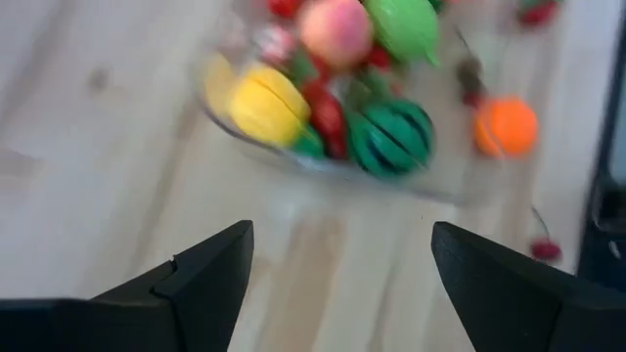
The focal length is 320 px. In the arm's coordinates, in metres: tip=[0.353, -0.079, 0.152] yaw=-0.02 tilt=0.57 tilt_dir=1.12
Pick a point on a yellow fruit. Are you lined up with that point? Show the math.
Yellow fruit: at (268, 108)
Where the gripper would land: (281, 233)
Offset right in the picture ≈ -0.017 m
Offset up in the picture ≈ 0.082 m
Picture right, in the arm's axes = (cos(yaw), sin(yaw)) = (cos(-0.02), sin(-0.02)) = (1.000, -0.020)
Picture up, in the arm's axes = (-sin(yaw), cos(yaw)) = (0.020, 1.000)
Move = offset right × picture right + offset up × picture up = -0.017 × (1.000, -0.020) + 0.082 × (0.020, 1.000) = (-0.015, 0.082) m
New position = tip + move = (0.353, -0.079) + (-0.015, 0.082) = (0.338, 0.003) m
Length of the move = √((-0.015)² + 0.082²) = 0.083 m
Lined up (within 0.02 m)? 0.083 ≥ 0.02, so no
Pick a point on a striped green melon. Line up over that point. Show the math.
Striped green melon: at (392, 131)
Where the gripper would land: (281, 233)
Offset right in the picture ≈ 0.068 m
Offset up in the picture ≈ 0.068 m
Picture right, in the arm's axes = (cos(yaw), sin(yaw)) = (cos(-0.02), sin(-0.02)) = (1.000, -0.020)
Picture up, in the arm's axes = (-sin(yaw), cos(yaw)) = (0.020, 1.000)
Move = offset right × picture right + offset up × picture up = 0.068 × (1.000, -0.020) + 0.068 × (0.020, 1.000) = (0.069, 0.067) m
New position = tip + move = (0.353, -0.079) + (0.069, 0.067) = (0.422, -0.012) m
Length of the move = √(0.069² + 0.067²) = 0.096 m
Lined up before moving (within 0.02 m)? 0.096 ≥ 0.02, so no
